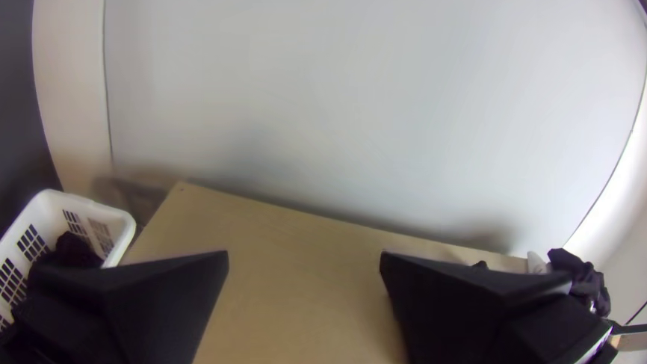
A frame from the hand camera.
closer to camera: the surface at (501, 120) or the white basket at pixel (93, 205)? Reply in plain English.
Between the surface at (501, 120) and the white basket at pixel (93, 205), the lens is nearest to the white basket at pixel (93, 205).
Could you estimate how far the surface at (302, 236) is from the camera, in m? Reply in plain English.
Relative to the camera, the surface at (302, 236) sits at a depth of 0.519m.
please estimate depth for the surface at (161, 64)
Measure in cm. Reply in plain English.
The camera sees the surface at (161, 64) at a depth of 50.2cm.
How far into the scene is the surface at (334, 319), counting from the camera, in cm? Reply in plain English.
Looking through the camera, the surface at (334, 319) is about 38.4cm away.
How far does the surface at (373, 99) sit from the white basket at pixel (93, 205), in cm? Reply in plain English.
The segment joining the white basket at pixel (93, 205) and the surface at (373, 99) has a length of 66.6cm.
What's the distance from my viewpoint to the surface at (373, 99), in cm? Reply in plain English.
The distance between the lens and the surface at (373, 99) is 54.3cm.
